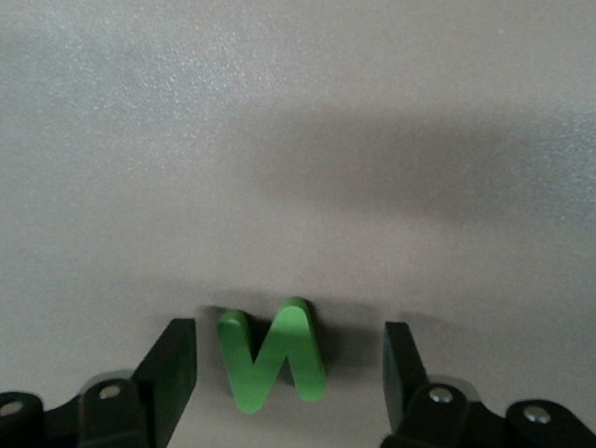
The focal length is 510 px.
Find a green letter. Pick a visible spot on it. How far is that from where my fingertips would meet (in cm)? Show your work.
Where the fingertips would meet: at (288, 359), depth ≈ 16.4 cm
Green letter: at (273, 354), depth ≈ 15.8 cm
Forward = object depth - fingertip depth = 15.8 - 16.4 = -0.6 cm
Right of the fingertips ≈ -0.4 cm
Down from the fingertips ≈ -0.4 cm
Total distance = √(forward² + right² + down²) = √((-0.6)² + (-0.4)² + (-0.4)²) = 0.8 cm
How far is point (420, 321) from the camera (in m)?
0.16
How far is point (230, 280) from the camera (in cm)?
16.4
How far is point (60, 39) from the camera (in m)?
0.16
